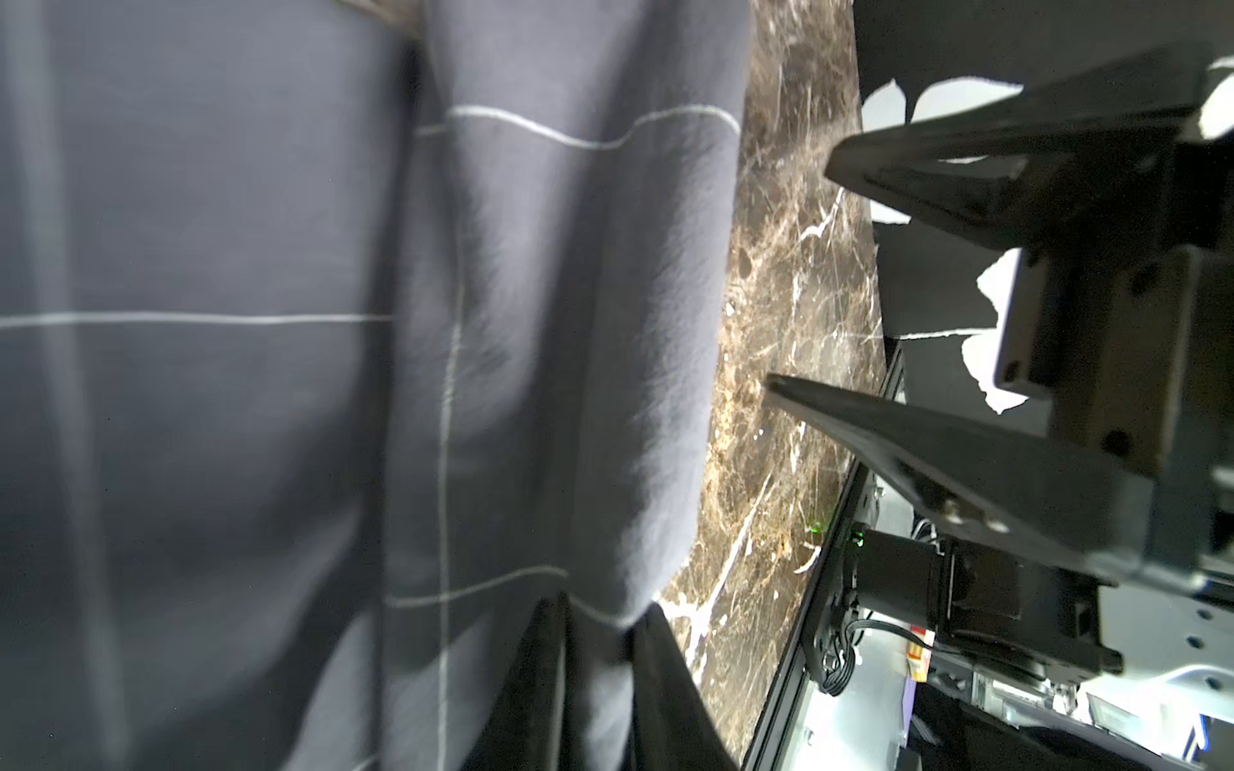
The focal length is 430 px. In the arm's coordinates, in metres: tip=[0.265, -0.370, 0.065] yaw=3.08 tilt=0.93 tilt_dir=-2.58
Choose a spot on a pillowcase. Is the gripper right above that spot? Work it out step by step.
Pillowcase: pixel (267, 333)
Going straight down, the gripper lands at: (520, 576)
Gap right in the image ≈ -0.055 m
Gap up in the image ≈ 0.058 m
Image right, in the arm's axes = (cos(yaw), sin(yaw)) = (cos(3.08), sin(3.08)) = (-0.998, 0.062)
Image up, in the arm's axes = (-sin(yaw), cos(yaw)) = (-0.062, -0.998)
Move = gap right × image right + gap up × image up = -0.055 × (-0.998, 0.062) + 0.058 × (-0.062, -0.998) = (0.051, -0.061) m
New position = tip + move = (0.265, -0.370) + (0.051, -0.061) = (0.316, -0.431) m
Length of the move = √(0.051² + (-0.061)²) = 0.080 m
Lined up (within 0.02 m)? 0.080 ≥ 0.02, so no
